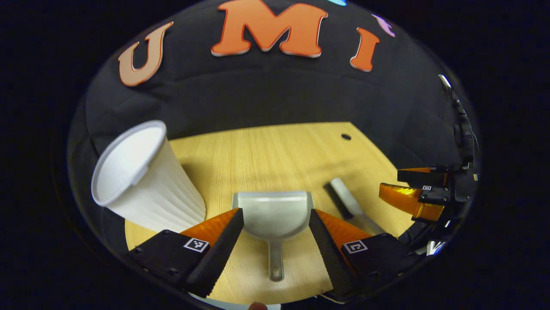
In this image, the depth of the wooden table seen at x=267, y=150 is roughly 443 mm.
From the viewpoint of this photo, the broom seen at x=350, y=206 is 259 mm away.
A straight line from the wooden table seen at x=267, y=150 to the broom seen at x=350, y=206 would be 308 mm long.
In the depth comparison of point x=225, y=178 and point x=241, y=125, the closer one is point x=225, y=178.
Straight-line distance, point x=236, y=124 to point x=241, y=125: 21 mm.
The estimated depth of point x=236, y=124 from the camera is 494 mm.
When point x=374, y=177 and point x=201, y=244 are compared by camera distance, the farther is point x=374, y=177.
The Euclidean distance from point x=201, y=244 to point x=374, y=177 measures 457 mm.
